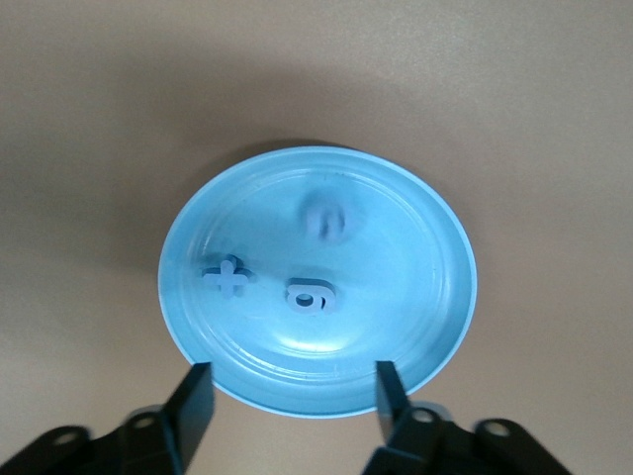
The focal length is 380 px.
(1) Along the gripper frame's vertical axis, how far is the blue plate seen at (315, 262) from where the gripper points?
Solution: 34 mm up
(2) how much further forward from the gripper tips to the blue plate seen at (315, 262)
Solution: About 93 mm
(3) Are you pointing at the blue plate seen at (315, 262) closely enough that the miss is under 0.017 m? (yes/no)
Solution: No
